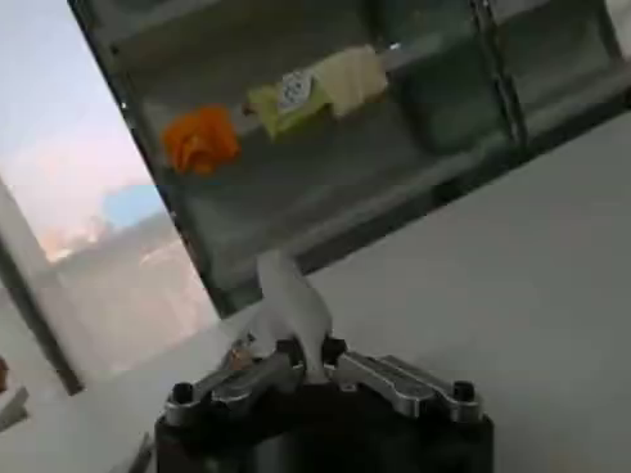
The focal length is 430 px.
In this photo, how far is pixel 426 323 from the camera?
15.13 inches

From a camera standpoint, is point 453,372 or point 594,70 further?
point 594,70

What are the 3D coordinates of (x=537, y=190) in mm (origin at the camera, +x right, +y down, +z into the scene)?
(300, -62, 597)

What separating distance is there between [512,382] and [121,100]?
970 millimetres

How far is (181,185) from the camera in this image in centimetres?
144.4

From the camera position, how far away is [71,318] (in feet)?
5.221

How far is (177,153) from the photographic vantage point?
107.6 cm

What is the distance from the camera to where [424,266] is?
19.98 inches

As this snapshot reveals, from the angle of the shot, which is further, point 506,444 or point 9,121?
point 9,121

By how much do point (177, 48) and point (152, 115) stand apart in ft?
0.786

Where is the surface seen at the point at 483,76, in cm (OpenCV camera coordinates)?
(47.0, -45.0, 123.0)

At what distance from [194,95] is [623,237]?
1.359 metres

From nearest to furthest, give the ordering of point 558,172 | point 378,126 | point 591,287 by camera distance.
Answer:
1. point 591,287
2. point 558,172
3. point 378,126

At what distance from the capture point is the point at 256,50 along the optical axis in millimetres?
1495

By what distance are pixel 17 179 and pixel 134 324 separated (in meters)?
0.702

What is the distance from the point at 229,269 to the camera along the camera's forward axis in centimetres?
118.4

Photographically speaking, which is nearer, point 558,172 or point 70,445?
point 70,445

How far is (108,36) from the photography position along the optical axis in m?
1.071

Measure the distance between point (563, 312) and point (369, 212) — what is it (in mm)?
919

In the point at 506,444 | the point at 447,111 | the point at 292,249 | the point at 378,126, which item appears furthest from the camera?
the point at 378,126

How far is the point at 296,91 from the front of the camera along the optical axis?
1153 millimetres

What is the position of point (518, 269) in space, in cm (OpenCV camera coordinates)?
(19.0, 3.1, 41.2)

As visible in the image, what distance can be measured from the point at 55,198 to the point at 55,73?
45.2 cm
